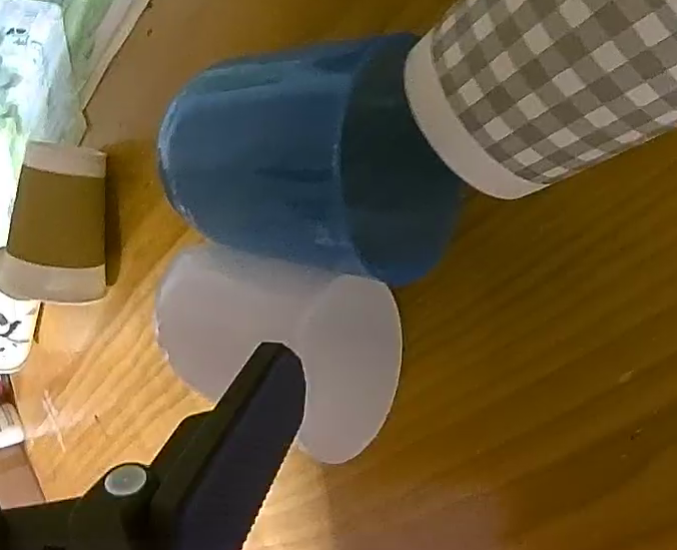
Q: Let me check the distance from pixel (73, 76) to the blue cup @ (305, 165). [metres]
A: 0.296 metres
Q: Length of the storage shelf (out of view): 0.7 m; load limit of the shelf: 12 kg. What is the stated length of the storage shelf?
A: The stated length of the storage shelf is 0.7 m.
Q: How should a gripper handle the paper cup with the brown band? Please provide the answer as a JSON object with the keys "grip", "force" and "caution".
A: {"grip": "close around the sides of the cup", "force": "light", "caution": "avoid squeezing hard, as the thin wall may crumple"}
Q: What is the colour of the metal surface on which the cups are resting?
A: The surface is wooden, not metal.
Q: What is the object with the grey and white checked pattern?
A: It appears to be a cup.
